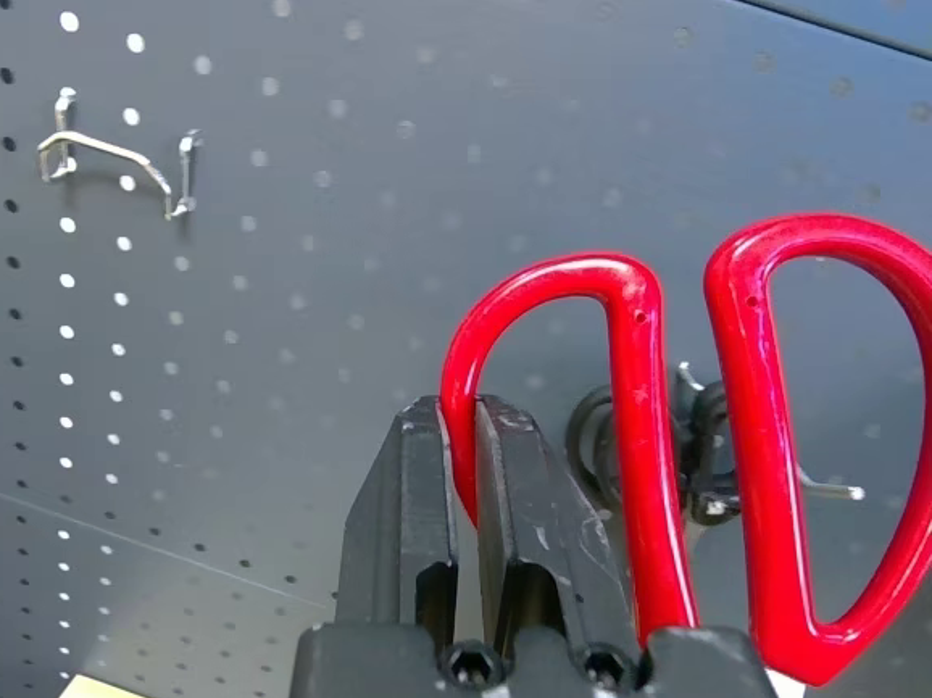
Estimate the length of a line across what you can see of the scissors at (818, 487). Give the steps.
True size ≈ 8.0 cm
Endpoints: (818, 213), (818, 684)
Size in pixels = 684 − 213 = 471 px
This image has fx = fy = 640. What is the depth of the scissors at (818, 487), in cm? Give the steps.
Depth = focal length × true size ÷ size in pixels = 640 × 8.0 ÷ 471 = 10.9 cm
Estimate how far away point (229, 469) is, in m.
0.289
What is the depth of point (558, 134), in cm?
20.8
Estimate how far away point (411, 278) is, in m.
0.238
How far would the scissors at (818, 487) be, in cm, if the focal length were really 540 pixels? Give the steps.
Depth = focal length × true size ÷ size in pixels = 540 × 8.0 ÷ 471 = 9.2 cm
